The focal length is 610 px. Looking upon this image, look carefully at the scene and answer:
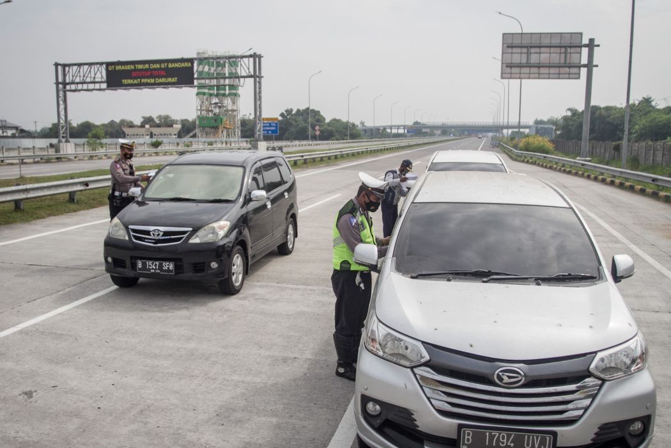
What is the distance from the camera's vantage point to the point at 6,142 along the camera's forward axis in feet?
194

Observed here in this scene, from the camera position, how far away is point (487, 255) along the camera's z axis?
4340 millimetres

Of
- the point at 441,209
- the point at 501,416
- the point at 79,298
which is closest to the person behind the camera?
the point at 501,416

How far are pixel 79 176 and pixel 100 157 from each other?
24.9 m

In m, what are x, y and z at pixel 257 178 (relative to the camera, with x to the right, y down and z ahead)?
(-1.12, -0.65, 8.77)

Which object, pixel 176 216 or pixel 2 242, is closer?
pixel 176 216

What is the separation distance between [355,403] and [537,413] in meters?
1.00

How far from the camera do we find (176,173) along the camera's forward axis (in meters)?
8.56

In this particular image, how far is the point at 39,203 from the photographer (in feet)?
48.9

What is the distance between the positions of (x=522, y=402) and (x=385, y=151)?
59717 mm

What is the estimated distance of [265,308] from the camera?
6.92 meters

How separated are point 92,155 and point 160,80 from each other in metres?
9.16

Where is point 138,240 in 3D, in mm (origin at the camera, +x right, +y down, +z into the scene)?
(-2329, 193, 7170)

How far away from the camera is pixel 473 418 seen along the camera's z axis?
3.12 m

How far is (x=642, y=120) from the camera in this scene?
63756mm

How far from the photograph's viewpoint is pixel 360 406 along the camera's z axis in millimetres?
3398

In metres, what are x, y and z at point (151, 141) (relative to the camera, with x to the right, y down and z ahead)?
(-19.38, -8.62, 63.65)

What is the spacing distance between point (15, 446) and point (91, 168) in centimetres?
2963

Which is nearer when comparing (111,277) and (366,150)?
(111,277)

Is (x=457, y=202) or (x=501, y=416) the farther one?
(x=457, y=202)

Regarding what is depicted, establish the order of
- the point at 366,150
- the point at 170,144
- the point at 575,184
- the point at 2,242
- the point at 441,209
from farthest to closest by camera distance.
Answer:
the point at 170,144 → the point at 366,150 → the point at 575,184 → the point at 2,242 → the point at 441,209

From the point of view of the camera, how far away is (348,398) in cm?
458

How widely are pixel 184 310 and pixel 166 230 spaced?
3.28 feet
